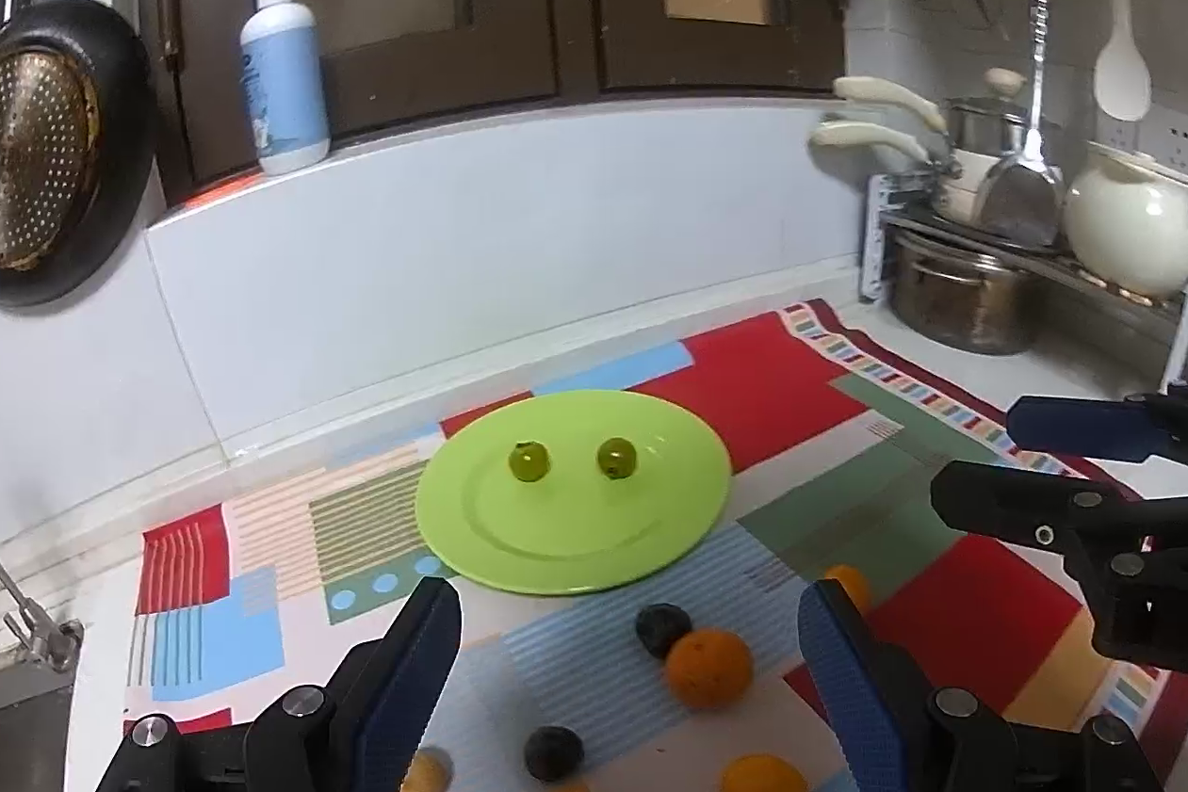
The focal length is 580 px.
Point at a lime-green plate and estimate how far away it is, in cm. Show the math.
Pixel: (576, 530)
Endpoints: (417, 515), (730, 469)
Apparent size = sqrt((730 - 417)**2 + (515 - 469)**2) = 316 px
Actual size ~ 21.1 cm
Distance from the camera = focal length * actual size / apparent size = 580 * 21.1 / 316 = 38.7 cm
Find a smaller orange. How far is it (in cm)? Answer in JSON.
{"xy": [707, 667], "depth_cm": 24.5}
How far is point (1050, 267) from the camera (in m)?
0.428
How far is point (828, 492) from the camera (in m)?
0.385
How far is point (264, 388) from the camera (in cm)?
38.9
